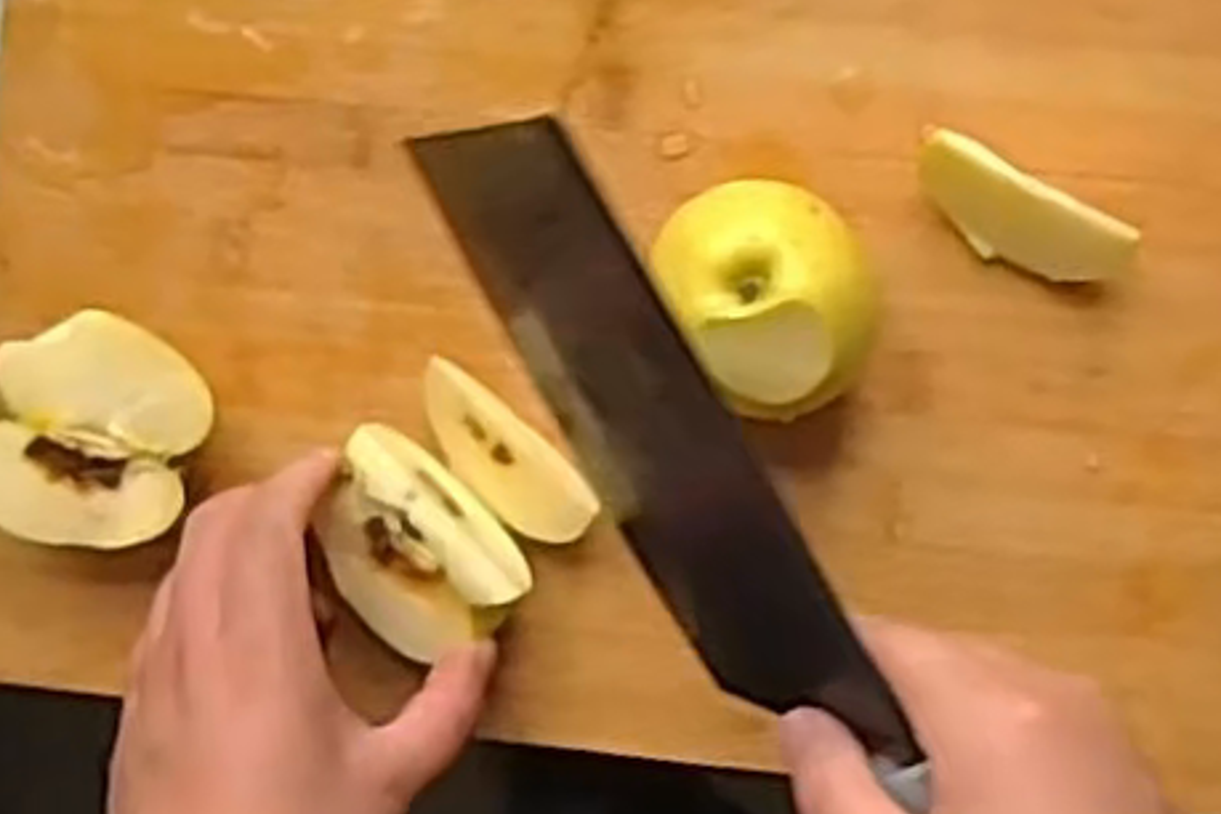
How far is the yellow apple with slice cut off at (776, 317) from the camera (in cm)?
48.7
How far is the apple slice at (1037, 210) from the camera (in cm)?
49.9
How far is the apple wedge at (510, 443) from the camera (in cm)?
51.4
